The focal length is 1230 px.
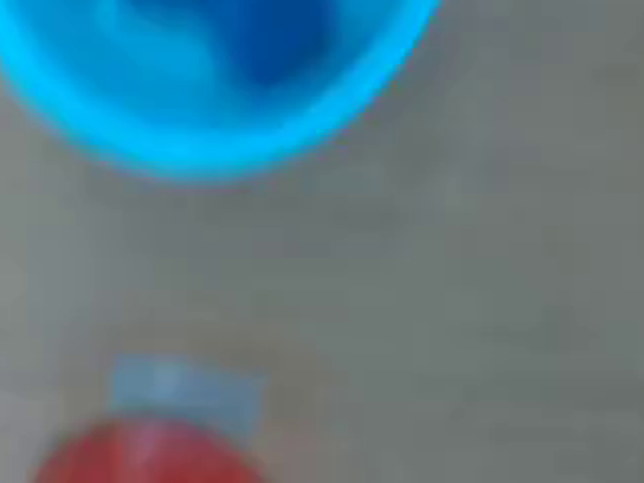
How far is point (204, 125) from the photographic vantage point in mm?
259

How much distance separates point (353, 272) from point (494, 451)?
0.068 meters

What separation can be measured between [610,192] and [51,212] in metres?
0.151

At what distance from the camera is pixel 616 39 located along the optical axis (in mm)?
321

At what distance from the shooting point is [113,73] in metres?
0.286

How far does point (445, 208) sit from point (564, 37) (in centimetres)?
5.3

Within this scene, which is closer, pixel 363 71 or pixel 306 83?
pixel 363 71

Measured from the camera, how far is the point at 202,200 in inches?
13.26

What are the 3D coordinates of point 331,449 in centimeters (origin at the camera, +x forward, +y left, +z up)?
(36.0, -0.3, -6.1)

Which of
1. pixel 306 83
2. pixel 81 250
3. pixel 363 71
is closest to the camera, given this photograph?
pixel 363 71

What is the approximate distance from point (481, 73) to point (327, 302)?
75 mm

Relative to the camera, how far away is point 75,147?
33.3 centimetres

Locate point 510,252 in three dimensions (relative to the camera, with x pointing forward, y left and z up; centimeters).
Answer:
(34.0, -5.1, -0.3)

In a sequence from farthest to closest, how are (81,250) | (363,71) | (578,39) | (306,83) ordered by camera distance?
(81,250)
(578,39)
(306,83)
(363,71)

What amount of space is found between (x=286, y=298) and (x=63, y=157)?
73 millimetres

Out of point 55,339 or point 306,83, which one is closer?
point 306,83

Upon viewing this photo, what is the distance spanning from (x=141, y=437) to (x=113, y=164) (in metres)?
0.079

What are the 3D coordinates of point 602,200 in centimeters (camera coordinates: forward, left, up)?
(33.5, -7.4, 1.1)

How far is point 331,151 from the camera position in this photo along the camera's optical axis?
33.2 centimetres

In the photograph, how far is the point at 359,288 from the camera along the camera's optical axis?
1.128 feet

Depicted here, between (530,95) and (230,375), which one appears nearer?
(530,95)

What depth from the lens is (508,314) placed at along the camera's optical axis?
1.134 ft

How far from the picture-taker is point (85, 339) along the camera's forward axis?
0.351m
